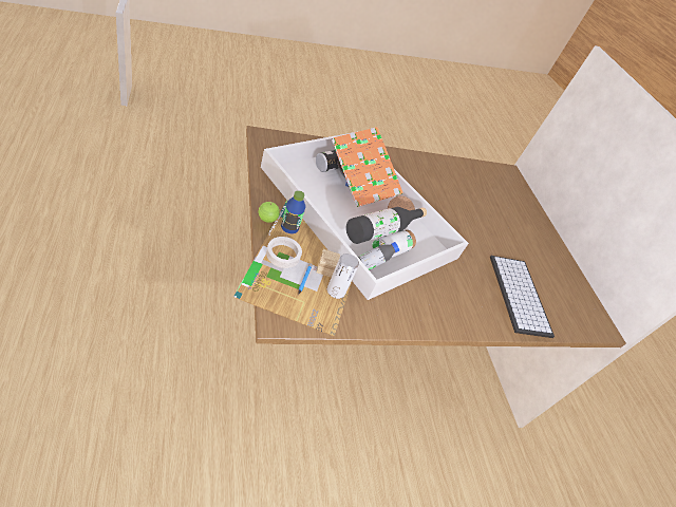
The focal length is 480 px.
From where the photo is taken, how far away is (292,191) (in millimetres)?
1486

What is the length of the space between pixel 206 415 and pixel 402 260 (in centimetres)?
86.4

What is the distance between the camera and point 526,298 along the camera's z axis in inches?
59.06

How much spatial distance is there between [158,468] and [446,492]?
984 mm

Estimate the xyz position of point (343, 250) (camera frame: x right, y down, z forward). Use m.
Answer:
(0.017, -0.008, 1.359)

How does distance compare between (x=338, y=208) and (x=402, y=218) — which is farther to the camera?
(x=338, y=208)

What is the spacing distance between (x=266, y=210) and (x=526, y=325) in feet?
2.757

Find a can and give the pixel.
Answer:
[342,276]

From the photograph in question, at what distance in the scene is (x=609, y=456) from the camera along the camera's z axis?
1989 mm

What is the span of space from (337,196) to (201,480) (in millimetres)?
1007

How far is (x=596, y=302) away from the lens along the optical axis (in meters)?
1.609

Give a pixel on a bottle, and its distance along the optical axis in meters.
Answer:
(381, 223), 1.383 meters

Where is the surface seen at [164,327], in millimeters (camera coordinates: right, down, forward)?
(-663, 284, 1821)

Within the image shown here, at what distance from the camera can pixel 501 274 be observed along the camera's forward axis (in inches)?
60.97

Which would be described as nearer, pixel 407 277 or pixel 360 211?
pixel 407 277

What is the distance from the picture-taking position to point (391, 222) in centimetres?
140.7

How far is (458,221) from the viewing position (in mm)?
1701

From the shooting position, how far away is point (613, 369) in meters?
2.334

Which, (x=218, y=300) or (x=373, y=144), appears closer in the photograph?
(x=373, y=144)
